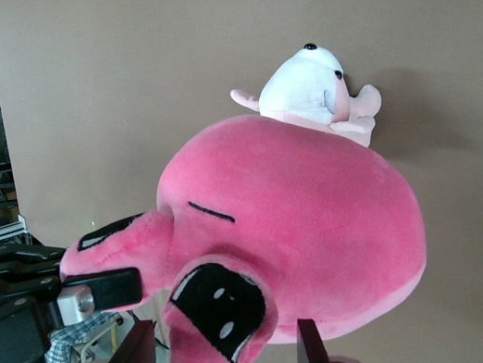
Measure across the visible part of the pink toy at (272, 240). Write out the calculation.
Real size ≈ 13.0 cm
Edge pixels: (170, 332), (373, 152)
Apparent size = sqrt((373 - 170)^2 + (332 - 152)^2) = 271 px
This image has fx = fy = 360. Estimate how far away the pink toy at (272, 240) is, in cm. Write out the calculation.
Distance = focal length * real size / apparent size = 360 * 13.0 / 271 = 17.3 cm
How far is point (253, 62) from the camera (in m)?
0.591
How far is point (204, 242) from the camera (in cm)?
16.9
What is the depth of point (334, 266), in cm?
16.2
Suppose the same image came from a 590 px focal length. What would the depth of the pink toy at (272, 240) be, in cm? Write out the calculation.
Distance = focal length * real size / apparent size = 590 * 13.0 / 271 = 28.3 cm
